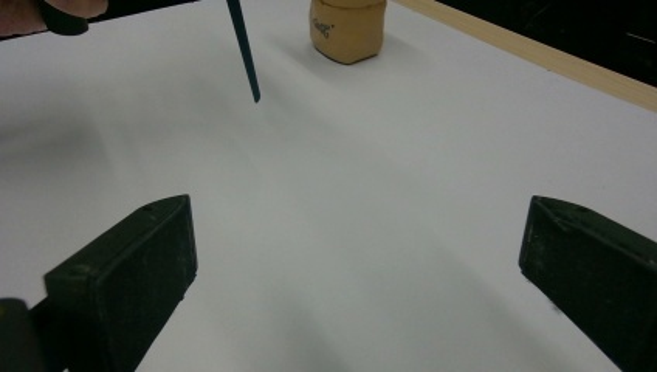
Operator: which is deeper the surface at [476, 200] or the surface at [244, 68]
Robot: the surface at [244, 68]
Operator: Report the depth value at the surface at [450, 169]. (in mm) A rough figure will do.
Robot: 247 millimeters
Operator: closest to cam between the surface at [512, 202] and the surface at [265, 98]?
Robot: the surface at [512, 202]
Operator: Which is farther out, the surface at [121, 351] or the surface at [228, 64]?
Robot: the surface at [228, 64]
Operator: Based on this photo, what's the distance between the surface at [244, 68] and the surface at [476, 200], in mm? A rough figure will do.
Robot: 261 millimeters
